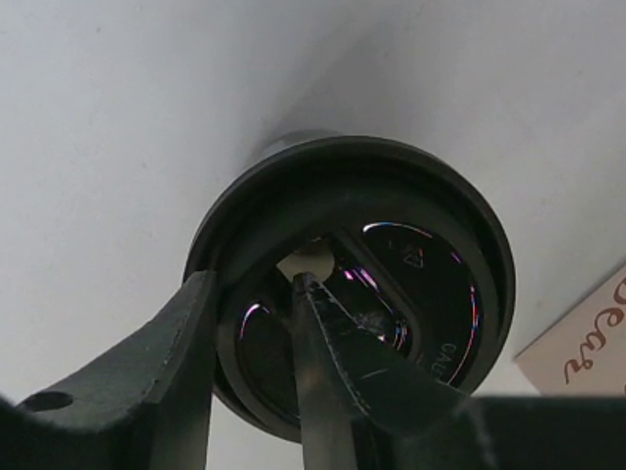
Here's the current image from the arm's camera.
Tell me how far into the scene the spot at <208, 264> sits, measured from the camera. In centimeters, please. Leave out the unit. 15.6
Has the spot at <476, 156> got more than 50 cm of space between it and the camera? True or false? false
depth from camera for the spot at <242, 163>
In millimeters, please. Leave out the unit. 241
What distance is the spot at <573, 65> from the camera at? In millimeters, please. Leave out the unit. 244
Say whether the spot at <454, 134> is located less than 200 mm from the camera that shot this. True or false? false
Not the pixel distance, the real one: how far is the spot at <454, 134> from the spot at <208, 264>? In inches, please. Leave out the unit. 5.2
